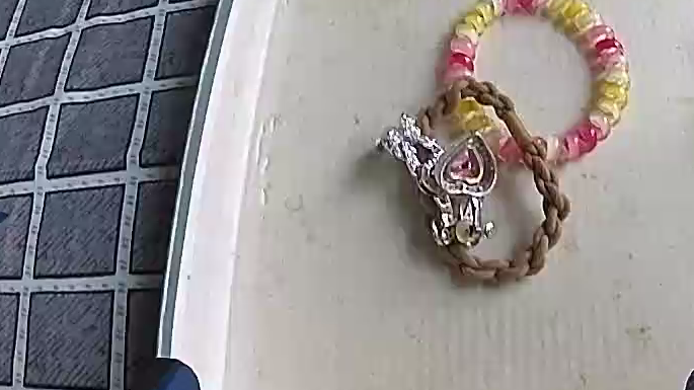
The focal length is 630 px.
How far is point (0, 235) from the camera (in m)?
0.195
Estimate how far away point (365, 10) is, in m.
0.227
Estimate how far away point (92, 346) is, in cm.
17.8
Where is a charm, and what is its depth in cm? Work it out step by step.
Pixel: (454, 176)
Opposite edges: (420, 191), (489, 150)
Span in the image = sqrt((489 - 420)**2 + (191 - 150)**2) = 80 px
Physical span ~ 2.4 cm
Depth = focal length * physical span / span in the image = 630 * 2.4 / 80 = 18.9 cm
